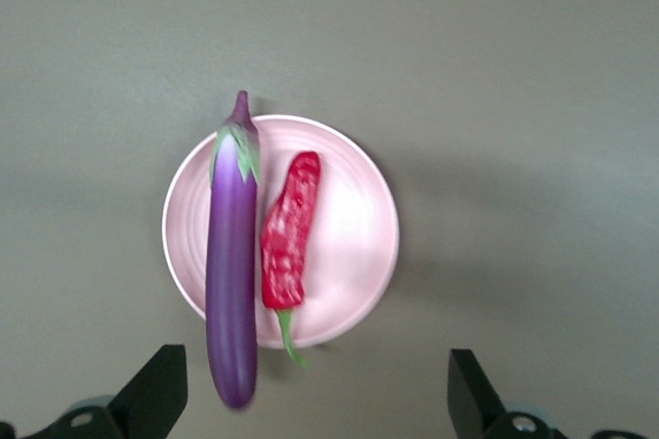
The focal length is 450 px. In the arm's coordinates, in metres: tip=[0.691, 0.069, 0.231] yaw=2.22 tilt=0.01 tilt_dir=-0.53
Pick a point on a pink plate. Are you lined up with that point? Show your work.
Pink plate: at (354, 238)
Spot straight below the gripper: (337, 252)
Gap right in the image: about 0.015 m
Gap up in the image: about 0.012 m
Image right, in the arm's axes = (cos(yaw), sin(yaw)) = (cos(2.22), sin(2.22)) = (-0.605, 0.797)
Image up, in the arm's axes = (-sin(yaw), cos(yaw)) = (-0.797, -0.605)
Move = gap right * image right + gap up * image up = 0.015 * (-0.605, 0.797) + 0.012 * (-0.797, -0.605) = (-0.019, 0.005) m
Goal = tip + move = (0.691, 0.069) + (-0.019, 0.005) = (0.672, 0.074) m
Distance to move = sqrt((-0.019)^2 + 0.005^2) = 0.01965 m
Lined up (within 0.02 m)? 0.01965 < 0.02, so yes
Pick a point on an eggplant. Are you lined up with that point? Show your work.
Eggplant: at (236, 155)
Spot straight below the gripper: (337, 252)
Gap right in the image: about -0.072 m
Gap up in the image: about 0.085 m
Image right, in the arm's axes = (cos(yaw), sin(yaw)) = (cos(2.22), sin(2.22)) = (-0.605, 0.797)
Image up, in the arm's axes = (-sin(yaw), cos(yaw)) = (-0.797, -0.605)
Move = gap right * image right + gap up * image up = -0.072 * (-0.605, 0.797) + 0.085 * (-0.797, -0.605) = (-0.024, -0.109) m
Goal = tip + move = (0.691, 0.069) + (-0.024, -0.109) = (0.667, -0.040) m
Distance to move = sqrt((-0.024)^2 + (-0.109)^2) = 0.112 m
Lined up (within 0.02 m)? 0.112 >= 0.02, so no
